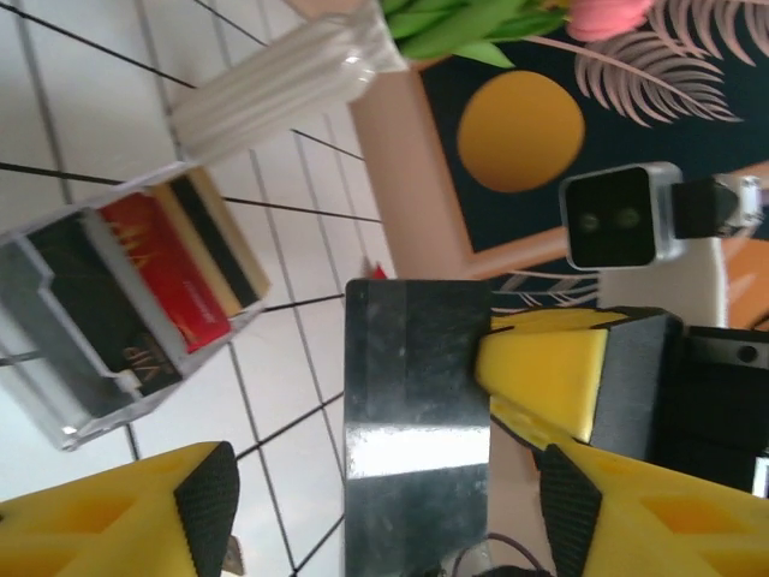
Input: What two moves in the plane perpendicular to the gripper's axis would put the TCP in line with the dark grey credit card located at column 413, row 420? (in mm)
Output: right: 8 / down: 23
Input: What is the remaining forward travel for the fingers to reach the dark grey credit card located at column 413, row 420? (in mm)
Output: 39
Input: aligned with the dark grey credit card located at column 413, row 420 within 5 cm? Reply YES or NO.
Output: YES
